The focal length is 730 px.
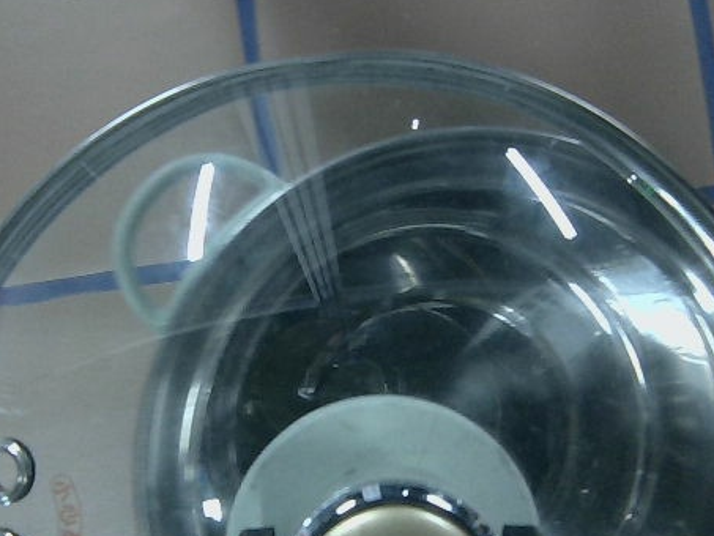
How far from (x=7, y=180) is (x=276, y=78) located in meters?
0.218

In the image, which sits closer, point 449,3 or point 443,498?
point 443,498

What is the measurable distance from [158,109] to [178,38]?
188mm

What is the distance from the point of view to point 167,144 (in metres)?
0.246

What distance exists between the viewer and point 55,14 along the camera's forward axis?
0.371 meters

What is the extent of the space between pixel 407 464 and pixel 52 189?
0.122 metres

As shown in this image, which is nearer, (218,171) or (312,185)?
(312,185)

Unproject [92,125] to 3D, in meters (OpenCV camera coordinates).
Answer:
(-0.134, -0.072, 0.369)

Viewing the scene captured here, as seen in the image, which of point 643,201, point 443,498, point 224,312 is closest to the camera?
point 443,498

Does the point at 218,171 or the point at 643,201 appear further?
the point at 218,171

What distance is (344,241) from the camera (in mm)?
221

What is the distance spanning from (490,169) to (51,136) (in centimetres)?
24.9

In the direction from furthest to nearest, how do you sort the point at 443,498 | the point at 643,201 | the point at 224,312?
the point at 224,312
the point at 643,201
the point at 443,498

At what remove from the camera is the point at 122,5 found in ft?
1.224

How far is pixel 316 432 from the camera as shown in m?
0.163

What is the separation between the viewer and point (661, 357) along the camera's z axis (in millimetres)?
213

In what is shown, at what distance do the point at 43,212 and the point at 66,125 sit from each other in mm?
188

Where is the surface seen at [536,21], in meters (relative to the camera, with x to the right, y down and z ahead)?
(0.092, -0.127, 0.387)

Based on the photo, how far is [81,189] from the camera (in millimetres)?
202

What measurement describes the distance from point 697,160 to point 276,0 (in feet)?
0.761

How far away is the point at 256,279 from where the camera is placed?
0.736 feet

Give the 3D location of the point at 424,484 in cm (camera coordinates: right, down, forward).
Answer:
(1.3, 4.3, 14.3)

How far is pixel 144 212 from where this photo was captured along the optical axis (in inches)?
10.43
